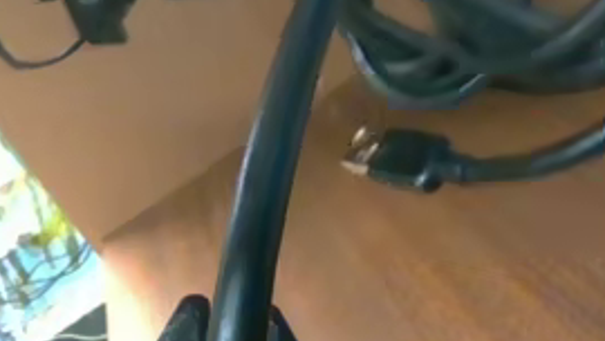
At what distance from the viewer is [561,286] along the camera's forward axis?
1.954ft

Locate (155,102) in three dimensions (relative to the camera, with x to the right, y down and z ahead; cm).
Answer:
(-20.8, -9.7, 101.3)

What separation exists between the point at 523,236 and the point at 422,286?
3.80 inches

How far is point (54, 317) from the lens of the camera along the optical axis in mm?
2712

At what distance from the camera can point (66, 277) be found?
9.482 ft

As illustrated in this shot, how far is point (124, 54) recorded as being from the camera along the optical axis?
3.192 ft

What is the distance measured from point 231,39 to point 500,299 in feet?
1.81

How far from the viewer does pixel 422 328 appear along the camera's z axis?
631mm

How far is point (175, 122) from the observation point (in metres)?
1.03

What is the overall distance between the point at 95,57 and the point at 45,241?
6.739ft

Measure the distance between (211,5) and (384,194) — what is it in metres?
0.37

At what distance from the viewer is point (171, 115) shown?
102.8cm

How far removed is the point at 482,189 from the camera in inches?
28.88

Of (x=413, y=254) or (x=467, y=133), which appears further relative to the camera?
(x=467, y=133)

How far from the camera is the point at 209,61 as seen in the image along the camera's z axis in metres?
1.01

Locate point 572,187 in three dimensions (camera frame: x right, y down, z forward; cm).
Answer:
(23.8, 1.2, 67.6)

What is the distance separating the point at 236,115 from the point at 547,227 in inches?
20.61

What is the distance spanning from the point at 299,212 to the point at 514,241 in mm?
279

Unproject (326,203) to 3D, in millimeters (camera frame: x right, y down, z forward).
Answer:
(25, 35, 849)
